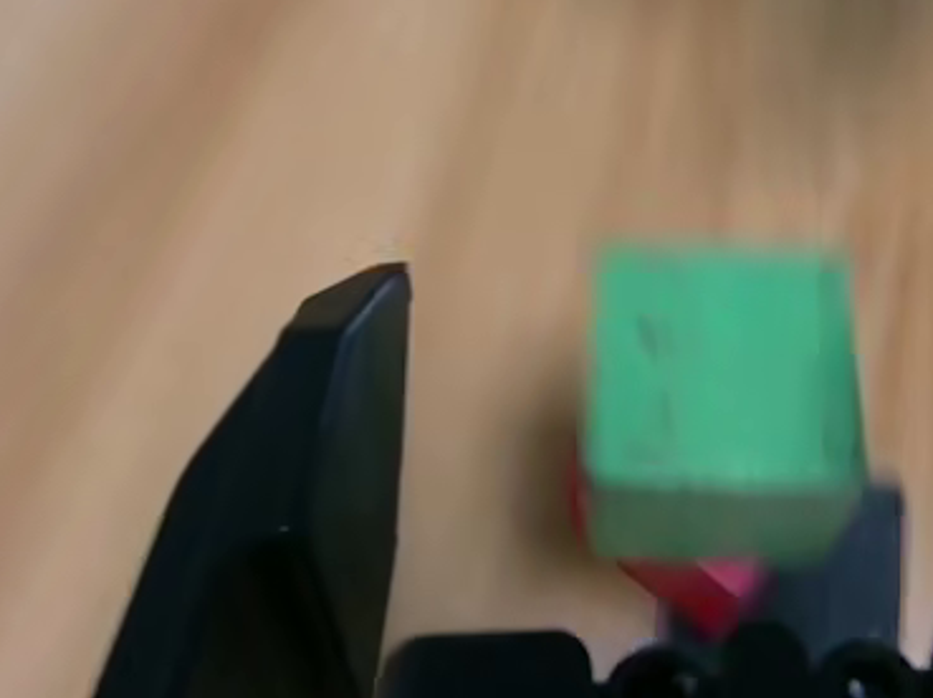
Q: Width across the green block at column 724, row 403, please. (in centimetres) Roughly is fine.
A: 4
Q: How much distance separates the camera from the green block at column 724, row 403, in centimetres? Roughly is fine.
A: 16
